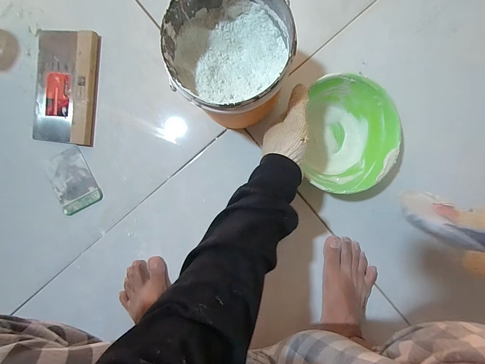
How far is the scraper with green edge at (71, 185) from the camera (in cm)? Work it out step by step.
Endpoints: (57, 154), (85, 208)
Real size ~ 11.5 cm
Size in the image = sqrt((85 - 57)**2 + (208 - 154)**2) = 61 px
Focal length ~ 250 px
Distance from the camera = focal length * real size / size in the image = 250 * 11.5 / 61 = 47.1 cm
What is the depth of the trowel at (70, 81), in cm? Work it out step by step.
Endpoints: (69, 31), (63, 142)
Real size ~ 20.1 cm
Size in the image = sqrt((69 - 63)**2 + (142 - 31)**2) = 111 px
Distance from the camera = focal length * real size / size in the image = 250 * 20.1 / 111 = 45.3 cm
